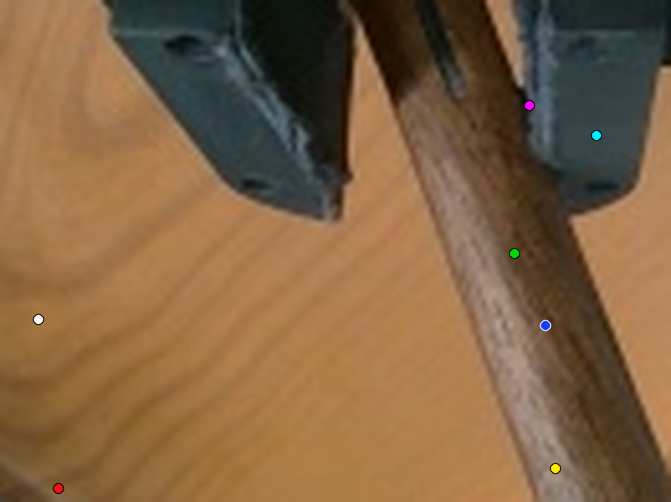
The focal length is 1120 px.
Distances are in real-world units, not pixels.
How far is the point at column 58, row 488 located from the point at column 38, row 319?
3.4in.
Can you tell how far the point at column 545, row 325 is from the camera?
3.5in.
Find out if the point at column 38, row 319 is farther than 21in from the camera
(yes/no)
No.
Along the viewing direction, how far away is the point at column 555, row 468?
3.5in.
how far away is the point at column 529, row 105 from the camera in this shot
3.4in.
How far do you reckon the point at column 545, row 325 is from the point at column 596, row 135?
0.6in.
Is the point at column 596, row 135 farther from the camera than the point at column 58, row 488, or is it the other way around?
The point at column 58, row 488.
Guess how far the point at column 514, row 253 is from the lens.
3.5in.
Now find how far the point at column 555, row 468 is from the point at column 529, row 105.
1.1in.
